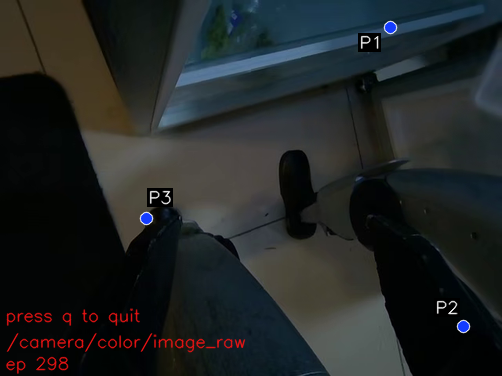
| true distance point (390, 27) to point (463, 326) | 0.394 m. |
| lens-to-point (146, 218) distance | 0.577 m. |
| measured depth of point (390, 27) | 0.372 m. |
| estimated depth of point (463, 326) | 0.065 m. |
